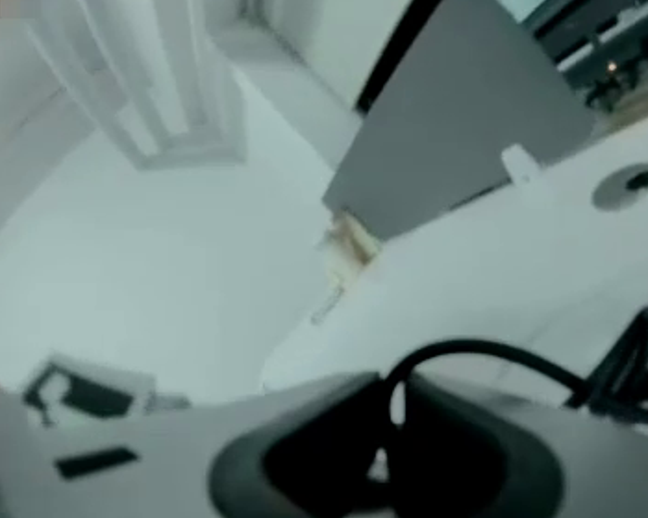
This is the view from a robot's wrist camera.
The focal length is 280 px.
> The spot at 411,169 and the spot at 606,282: which one is nearer to the camera?
the spot at 606,282
> The spot at 319,184 and the spot at 208,211: which one is nearer to the camera?
the spot at 319,184
> The spot at 269,383 and the spot at 252,309: which one is nearer to the camera?
the spot at 269,383
> Find the real distance, not the image one, between the spot at 319,184 and the spot at 208,211. No need to be exact.
34 inches
